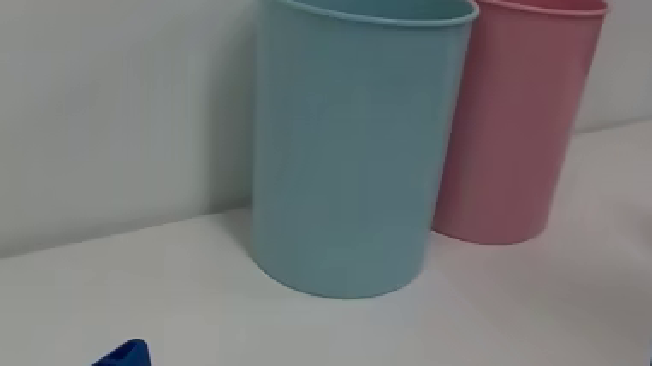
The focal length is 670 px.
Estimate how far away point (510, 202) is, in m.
0.590
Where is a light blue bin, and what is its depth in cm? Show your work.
Location: (355, 105)
Edges: (256, 131), (447, 137)
Apparent size = √((447 - 256)² + (137 - 131)²) = 191 px
True size ≈ 13.6 cm
Depth = focal length · true size / apparent size = 670 · 13.6 / 191 = 47.7 cm
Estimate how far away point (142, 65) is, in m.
0.510
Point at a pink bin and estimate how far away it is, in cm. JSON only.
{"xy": [529, 60], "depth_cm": 53.6}
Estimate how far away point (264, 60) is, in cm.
45.9
